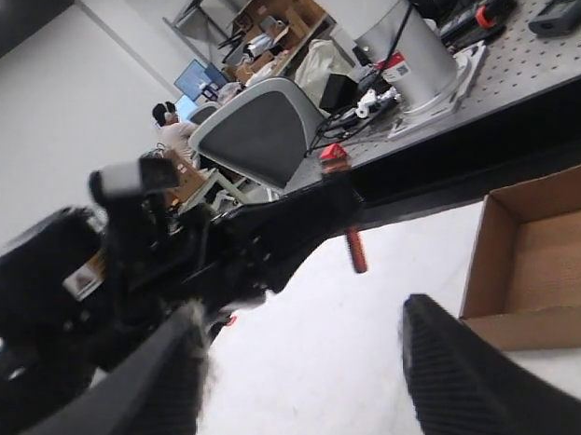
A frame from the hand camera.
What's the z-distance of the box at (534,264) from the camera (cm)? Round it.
about 43 cm

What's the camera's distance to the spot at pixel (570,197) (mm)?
about 422 mm

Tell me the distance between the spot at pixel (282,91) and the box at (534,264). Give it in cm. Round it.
about 85 cm

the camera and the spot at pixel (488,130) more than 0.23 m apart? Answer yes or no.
yes

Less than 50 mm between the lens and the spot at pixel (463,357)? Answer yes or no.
no

